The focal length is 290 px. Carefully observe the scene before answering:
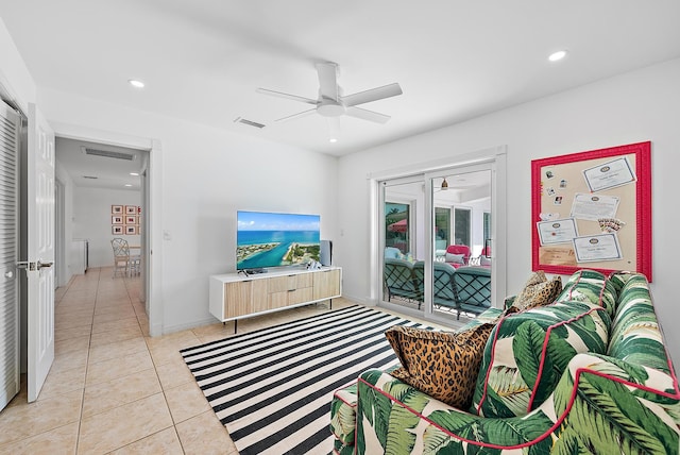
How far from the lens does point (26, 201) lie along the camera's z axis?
2318 mm

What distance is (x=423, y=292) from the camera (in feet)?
13.4

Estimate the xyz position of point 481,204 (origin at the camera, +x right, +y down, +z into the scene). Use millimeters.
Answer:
(1699, -274, 3529)

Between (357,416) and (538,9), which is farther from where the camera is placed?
(538,9)

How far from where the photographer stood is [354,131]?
3.82 meters

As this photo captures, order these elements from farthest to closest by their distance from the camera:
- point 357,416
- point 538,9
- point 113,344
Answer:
1. point 113,344
2. point 538,9
3. point 357,416

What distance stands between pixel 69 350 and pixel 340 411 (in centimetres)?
315

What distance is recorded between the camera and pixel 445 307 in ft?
12.6

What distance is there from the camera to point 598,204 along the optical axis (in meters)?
2.50

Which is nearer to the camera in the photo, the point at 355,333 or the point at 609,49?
the point at 609,49

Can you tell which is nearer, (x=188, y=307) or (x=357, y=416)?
(x=357, y=416)

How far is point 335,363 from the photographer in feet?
8.71

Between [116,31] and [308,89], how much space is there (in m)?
1.41

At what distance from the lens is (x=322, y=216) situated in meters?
4.91

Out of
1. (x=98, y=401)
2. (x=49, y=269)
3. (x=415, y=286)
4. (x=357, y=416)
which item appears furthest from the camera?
(x=415, y=286)

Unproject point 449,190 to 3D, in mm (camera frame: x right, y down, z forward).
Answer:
(1433, -478, 3840)

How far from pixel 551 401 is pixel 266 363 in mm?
2428

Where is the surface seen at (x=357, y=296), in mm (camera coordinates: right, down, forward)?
(285, 1115, 4793)

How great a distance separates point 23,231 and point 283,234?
7.85 ft

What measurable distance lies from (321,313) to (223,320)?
1384mm

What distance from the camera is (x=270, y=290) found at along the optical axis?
3.63 meters

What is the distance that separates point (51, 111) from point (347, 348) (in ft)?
11.8

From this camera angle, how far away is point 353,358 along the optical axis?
2740 millimetres
